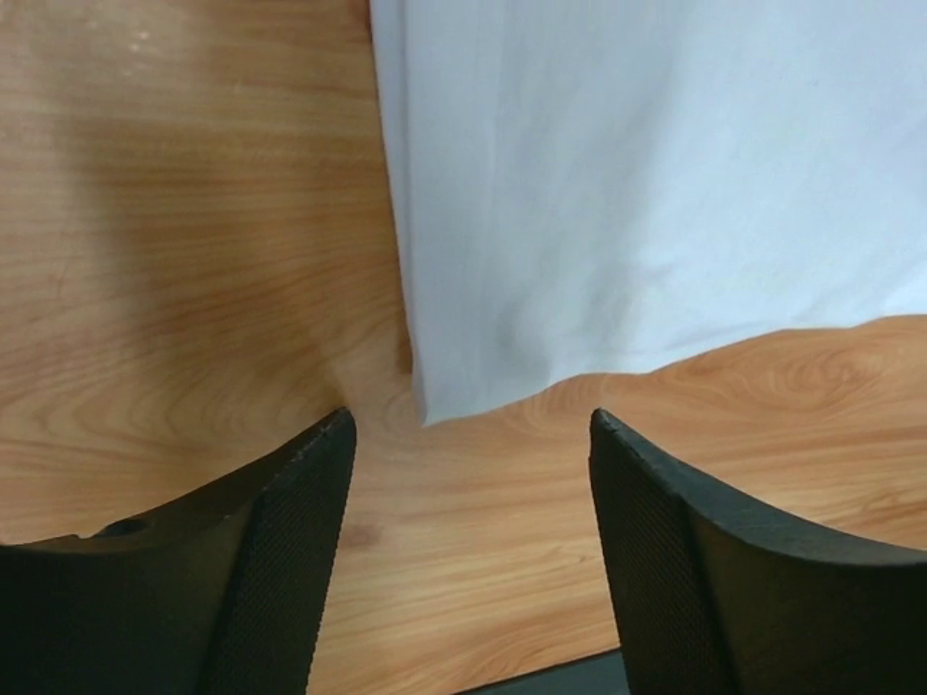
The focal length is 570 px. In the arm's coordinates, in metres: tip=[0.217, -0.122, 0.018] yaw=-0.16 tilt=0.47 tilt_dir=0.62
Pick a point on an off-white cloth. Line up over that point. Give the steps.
Off-white cloth: at (639, 187)
Going straight down, the gripper lands at: (457, 408)
Error right in the image: about 0.049 m
Error up in the image: about 0.058 m
Image right, in the arm's axes = (cos(yaw), sin(yaw)) = (cos(-0.16), sin(-0.16)) = (0.987, -0.159)
Image up, in the arm's axes = (-sin(yaw), cos(yaw)) = (0.159, 0.987)
Move = error right * image right + error up * image up = 0.049 * (0.987, -0.159) + 0.058 * (0.159, 0.987) = (0.058, 0.049) m
Goal = tip + move = (0.217, -0.122) + (0.058, 0.049) = (0.275, -0.073) m
Distance to move = sqrt(0.058^2 + 0.049^2) = 0.076 m
Lined up before moving (within 0.02 m)? 0.076 >= 0.02, so no
